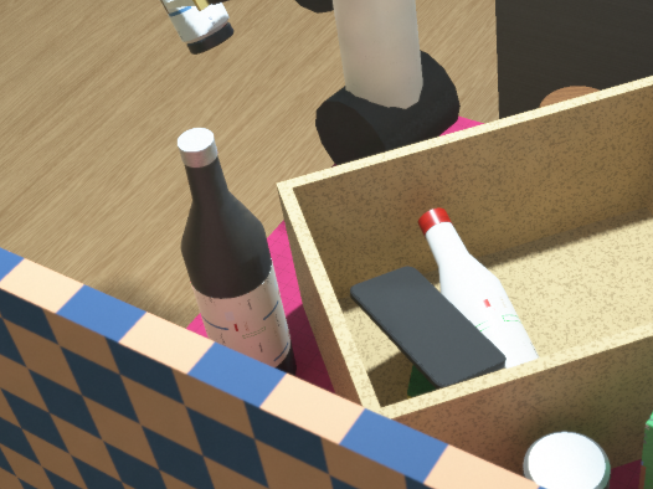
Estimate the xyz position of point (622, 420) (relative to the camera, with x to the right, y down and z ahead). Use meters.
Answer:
(0.250, 0.149, 0.954)

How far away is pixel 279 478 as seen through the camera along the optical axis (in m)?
0.50

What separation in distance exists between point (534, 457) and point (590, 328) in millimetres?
269

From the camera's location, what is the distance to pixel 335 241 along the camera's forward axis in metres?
1.13

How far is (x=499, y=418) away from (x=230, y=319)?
26.5cm

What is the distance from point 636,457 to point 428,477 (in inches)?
24.46

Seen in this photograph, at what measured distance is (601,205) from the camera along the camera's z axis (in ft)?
3.94

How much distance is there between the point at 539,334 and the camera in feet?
3.66

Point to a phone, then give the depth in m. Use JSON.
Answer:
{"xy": [427, 328], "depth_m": 1.006}

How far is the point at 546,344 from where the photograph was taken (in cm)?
110.6

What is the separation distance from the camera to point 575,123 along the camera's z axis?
1111mm

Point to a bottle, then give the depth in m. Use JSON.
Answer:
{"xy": [231, 262], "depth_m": 0.976}

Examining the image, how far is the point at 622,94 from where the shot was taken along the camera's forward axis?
3.620ft

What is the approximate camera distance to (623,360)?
0.90 meters

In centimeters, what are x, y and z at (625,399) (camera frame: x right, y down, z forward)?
(24.7, 12.8, 93.4)
